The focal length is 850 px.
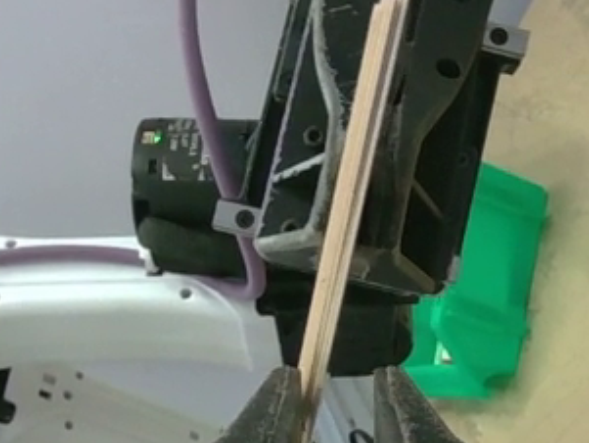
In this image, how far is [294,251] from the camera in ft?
0.797

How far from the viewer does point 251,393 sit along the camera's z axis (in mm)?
918

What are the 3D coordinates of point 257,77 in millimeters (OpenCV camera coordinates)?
(-33, -132, 806)

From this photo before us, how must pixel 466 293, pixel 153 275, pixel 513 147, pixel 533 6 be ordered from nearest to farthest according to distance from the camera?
pixel 153 275 < pixel 466 293 < pixel 513 147 < pixel 533 6

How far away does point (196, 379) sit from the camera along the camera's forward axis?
900mm

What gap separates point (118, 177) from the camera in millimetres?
809

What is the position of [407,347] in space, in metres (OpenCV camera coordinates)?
(0.055, 0.061, 0.402)

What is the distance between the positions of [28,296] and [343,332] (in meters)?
0.150

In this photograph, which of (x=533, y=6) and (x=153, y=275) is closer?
(x=153, y=275)

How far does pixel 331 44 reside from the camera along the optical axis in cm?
24.8

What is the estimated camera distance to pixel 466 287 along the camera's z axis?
59.8 cm

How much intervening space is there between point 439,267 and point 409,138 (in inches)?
2.32

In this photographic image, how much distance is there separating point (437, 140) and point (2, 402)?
1.039 feet

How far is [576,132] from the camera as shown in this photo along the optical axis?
0.639m

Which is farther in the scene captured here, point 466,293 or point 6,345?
point 466,293

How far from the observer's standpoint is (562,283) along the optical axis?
593 mm

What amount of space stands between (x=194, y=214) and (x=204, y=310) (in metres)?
0.064

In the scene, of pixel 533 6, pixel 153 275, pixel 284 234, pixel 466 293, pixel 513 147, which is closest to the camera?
pixel 284 234

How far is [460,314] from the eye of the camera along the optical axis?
58.6 cm

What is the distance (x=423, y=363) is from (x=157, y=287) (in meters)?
0.334

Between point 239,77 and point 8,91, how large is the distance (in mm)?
202

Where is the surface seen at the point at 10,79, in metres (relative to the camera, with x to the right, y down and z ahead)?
(-0.244, -0.121, 0.761)

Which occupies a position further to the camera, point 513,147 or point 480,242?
point 513,147
